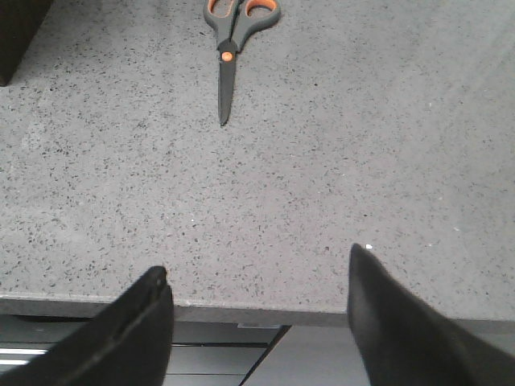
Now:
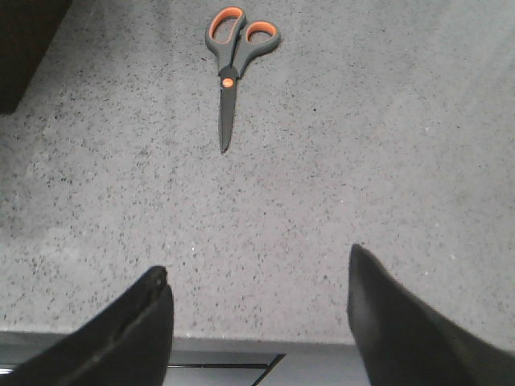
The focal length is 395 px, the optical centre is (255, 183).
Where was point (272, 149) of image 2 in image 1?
[272, 123]
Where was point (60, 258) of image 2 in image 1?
[57, 227]
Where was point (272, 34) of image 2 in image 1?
[272, 9]
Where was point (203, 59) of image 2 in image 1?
[202, 34]
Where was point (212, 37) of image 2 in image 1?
[211, 11]
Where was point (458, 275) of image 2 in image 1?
[462, 247]
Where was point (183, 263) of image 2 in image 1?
[183, 233]
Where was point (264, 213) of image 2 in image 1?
[264, 185]
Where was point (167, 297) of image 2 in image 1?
on the gripper
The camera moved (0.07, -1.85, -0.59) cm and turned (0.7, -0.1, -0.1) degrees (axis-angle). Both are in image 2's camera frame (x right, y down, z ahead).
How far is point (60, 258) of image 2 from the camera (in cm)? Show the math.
Match in image 1: (57, 227)
Lens distortion: small
Corrected for the turn = (57, 227) rotated by (-0.7, 0.1, 0.1) degrees = (57, 232)
Parallax in y = 232 - 258 = -26 px
Pixels from centre = 232 - 183 = 49 px
Depth = (focal length * move down - pixels from centre * move ahead) / parallax = (395 * (-1.85) - 49 * (-0.59)) / (-26) = (-730.75 - (-28.91)) / (-26) = -701.84 / (-26) = 27.0 cm
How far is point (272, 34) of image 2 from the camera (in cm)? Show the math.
Match in image 1: (272, 9)
Lens distortion: small
Corrected for the turn = (272, 9) rotated by (-0.7, 0.1, 0.1) degrees = (273, 15)
Parallax in y = 15 - 34 = -19 px
Pixels from centre = 15 - 183 = -168 px
Depth = (focal length * move down - pixels from centre * move ahead) / parallax = (395 * (-1.85) - (-168) * (-0.59)) / (-19) = (-730.75 - 99.12) / (-19) = -829.87 / (-19) = 43.7 cm
